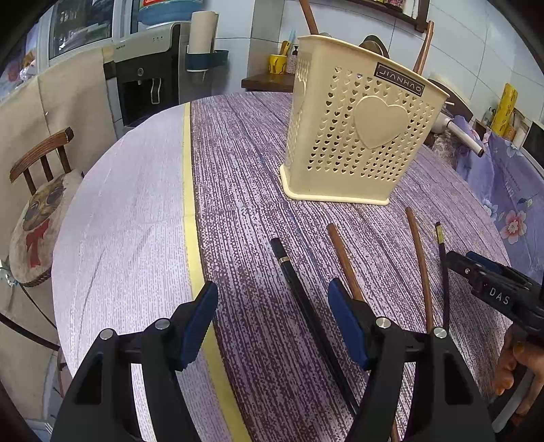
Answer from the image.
I'm checking: pixel [383, 263] further than 100 millimetres from the camera?
Options: No | Yes
Yes
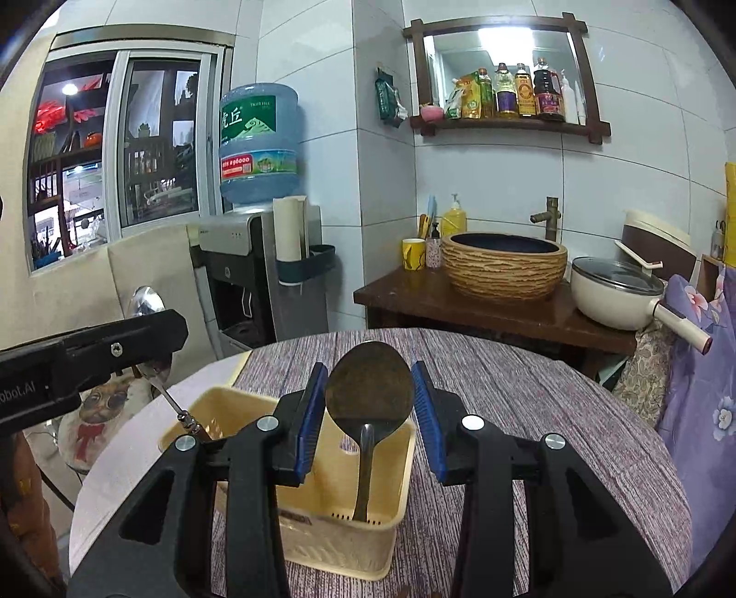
I'm checking: pixel [296, 283] further than 2000 millimetres from the camera?
Options: Yes | No
No
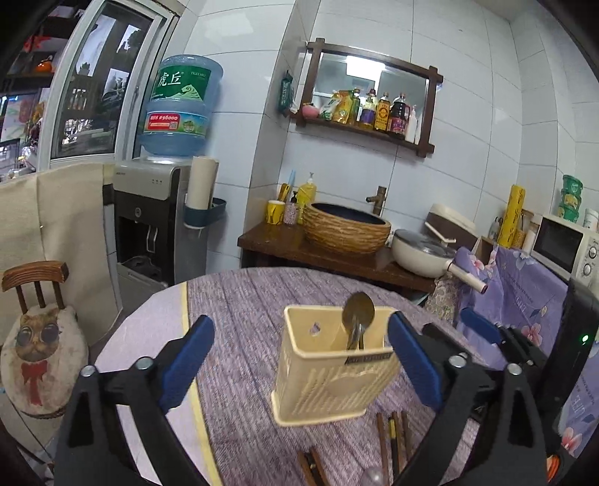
I'm checking: pixel [459, 201] further than 730 millimetres from the camera?
Options: No | Yes
Yes
